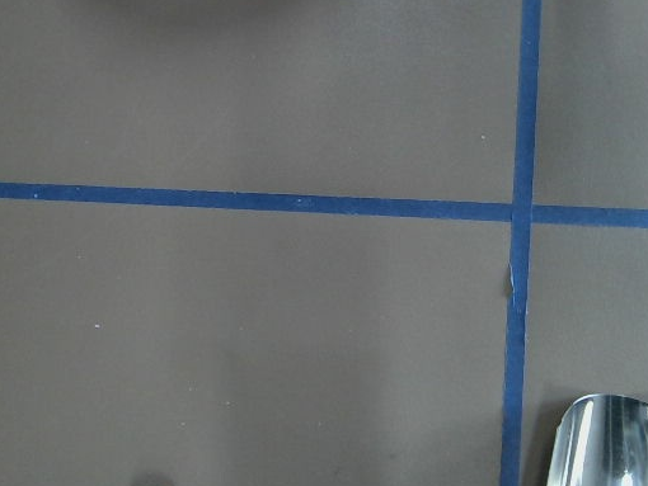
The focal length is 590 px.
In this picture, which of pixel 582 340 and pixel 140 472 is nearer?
pixel 582 340

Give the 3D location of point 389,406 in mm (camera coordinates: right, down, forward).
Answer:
(37, 93, 337)

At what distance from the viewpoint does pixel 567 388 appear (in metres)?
0.328

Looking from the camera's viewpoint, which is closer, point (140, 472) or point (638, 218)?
point (638, 218)

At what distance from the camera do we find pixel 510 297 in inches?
13.03

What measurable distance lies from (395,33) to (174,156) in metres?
0.149

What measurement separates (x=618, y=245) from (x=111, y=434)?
1.018 ft

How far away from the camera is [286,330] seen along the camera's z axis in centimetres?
34.2

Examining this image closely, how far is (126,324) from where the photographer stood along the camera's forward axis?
351mm

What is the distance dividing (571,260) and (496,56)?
0.398 feet

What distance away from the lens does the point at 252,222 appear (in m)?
0.345

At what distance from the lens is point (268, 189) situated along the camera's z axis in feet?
1.129

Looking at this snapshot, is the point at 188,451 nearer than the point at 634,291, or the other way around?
the point at 634,291

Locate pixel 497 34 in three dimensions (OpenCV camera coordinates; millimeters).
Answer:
(98, -118, 333)

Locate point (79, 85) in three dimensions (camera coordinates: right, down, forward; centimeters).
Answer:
(-15.1, -9.8, 35.5)

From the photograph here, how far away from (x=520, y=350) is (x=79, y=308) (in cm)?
25.9

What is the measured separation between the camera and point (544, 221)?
33.0cm

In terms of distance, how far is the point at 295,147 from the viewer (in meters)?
0.343

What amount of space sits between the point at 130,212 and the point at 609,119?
0.279 meters

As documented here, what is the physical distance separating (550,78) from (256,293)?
206 millimetres

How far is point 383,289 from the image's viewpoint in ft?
1.107
